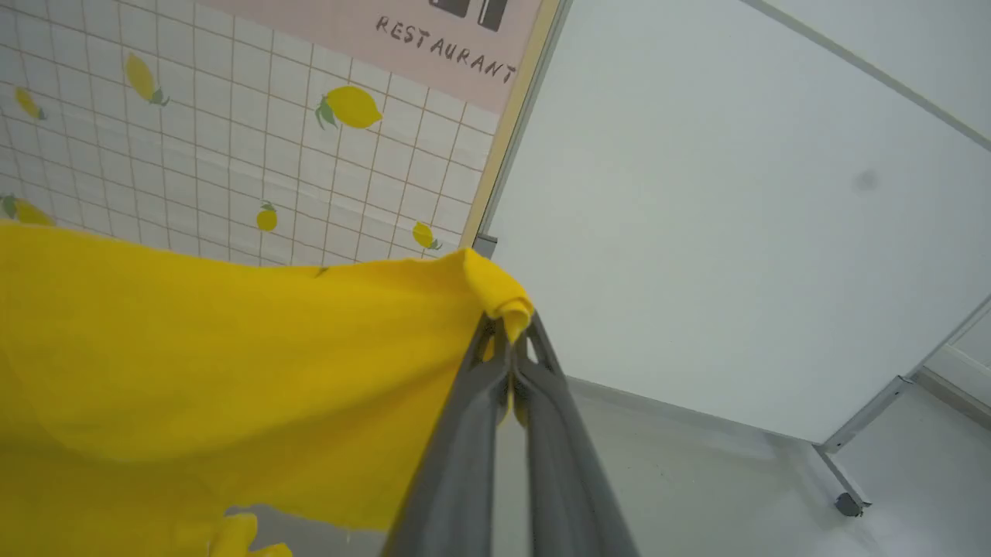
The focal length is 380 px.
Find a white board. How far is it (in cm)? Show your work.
Pixel: (741, 227)
Edge pixels: (684, 407), (818, 47)
Span in pixels = √((818 − 684)² + (407 − 47)²) = 384 px
Real span ≈ 82.5 cm
Depth = focal length × real span / span in pixels = 380 × 82.5 / 384 = 81.6 cm
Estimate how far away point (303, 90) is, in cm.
48.4
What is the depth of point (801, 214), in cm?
75.1
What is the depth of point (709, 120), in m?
0.67
